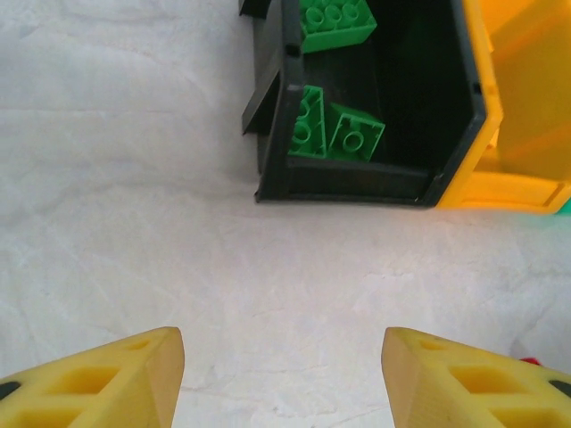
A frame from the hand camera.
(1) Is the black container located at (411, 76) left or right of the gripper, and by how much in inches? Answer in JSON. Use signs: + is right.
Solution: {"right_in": 3.5}
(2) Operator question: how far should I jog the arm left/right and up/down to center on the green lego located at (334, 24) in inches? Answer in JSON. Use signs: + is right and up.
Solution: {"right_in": 1.5, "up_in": 3.4}
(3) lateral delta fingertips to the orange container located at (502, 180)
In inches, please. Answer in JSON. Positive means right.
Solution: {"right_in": 5.9}
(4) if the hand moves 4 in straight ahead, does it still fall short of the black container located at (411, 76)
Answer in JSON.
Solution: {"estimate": true}
